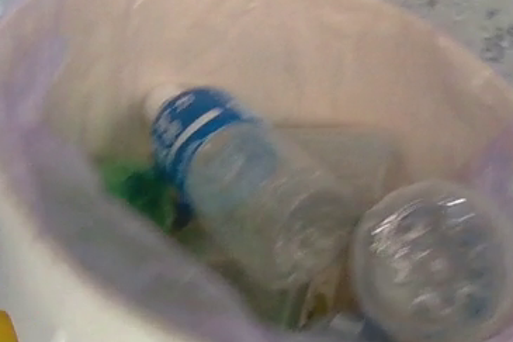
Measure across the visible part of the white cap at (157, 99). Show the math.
Physical span ~ 2.7 cm
Endpoints: (144, 112), (174, 84)
Span in the image = sqrt((174 - 144)**2 + (112 - 84)**2) = 41 px
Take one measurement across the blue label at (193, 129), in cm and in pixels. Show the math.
Physical span ~ 5.7 cm
Endpoints: (158, 164), (228, 96)
Span in the image = sqrt((228 - 158)**2 + (164 - 96)**2) = 98 px
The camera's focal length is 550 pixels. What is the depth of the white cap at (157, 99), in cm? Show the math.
Depth = focal length * physical span / span in the image = 550 * 2.7 / 41 = 36.2 cm
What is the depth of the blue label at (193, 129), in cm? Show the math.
Depth = focal length * physical span / span in the image = 550 * 5.7 / 98 = 32.0 cm
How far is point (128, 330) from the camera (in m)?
0.143
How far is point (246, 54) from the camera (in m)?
0.372
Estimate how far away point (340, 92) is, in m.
0.381
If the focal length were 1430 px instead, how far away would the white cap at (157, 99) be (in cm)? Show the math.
Depth = focal length * physical span / span in the image = 1430 * 2.7 / 41 = 94.2 cm
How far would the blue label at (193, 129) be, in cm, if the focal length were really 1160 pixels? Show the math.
Depth = focal length * physical span / span in the image = 1160 * 5.7 / 98 = 67.5 cm
